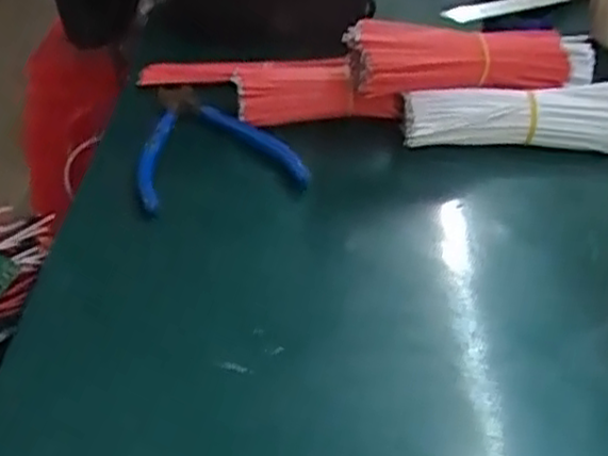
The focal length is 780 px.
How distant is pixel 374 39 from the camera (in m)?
0.48

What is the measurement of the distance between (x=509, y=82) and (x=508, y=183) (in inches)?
3.65

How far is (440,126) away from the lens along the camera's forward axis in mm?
489

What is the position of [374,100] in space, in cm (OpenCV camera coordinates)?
(4.6, -8.3, 51.3)

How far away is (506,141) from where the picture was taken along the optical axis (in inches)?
19.37

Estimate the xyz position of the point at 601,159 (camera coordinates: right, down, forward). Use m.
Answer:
(0.186, -0.043, 0.483)

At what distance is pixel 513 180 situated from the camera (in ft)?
1.55

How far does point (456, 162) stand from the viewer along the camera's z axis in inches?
19.49

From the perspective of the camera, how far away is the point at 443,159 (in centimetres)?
49.6

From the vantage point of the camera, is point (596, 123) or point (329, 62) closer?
point (596, 123)

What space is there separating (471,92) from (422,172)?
5.9 cm

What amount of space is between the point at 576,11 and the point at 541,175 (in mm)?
133

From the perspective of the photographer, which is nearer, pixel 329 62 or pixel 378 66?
pixel 378 66

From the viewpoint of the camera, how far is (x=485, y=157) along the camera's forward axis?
0.49 metres

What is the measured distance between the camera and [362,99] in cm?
51.9

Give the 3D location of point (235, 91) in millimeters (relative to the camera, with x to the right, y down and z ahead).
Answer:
(-45, -92, 527)

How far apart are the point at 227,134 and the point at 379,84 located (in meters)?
0.11

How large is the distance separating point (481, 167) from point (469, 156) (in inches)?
0.65

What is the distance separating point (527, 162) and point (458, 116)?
0.05 m

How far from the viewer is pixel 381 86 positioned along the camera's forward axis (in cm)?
49.3
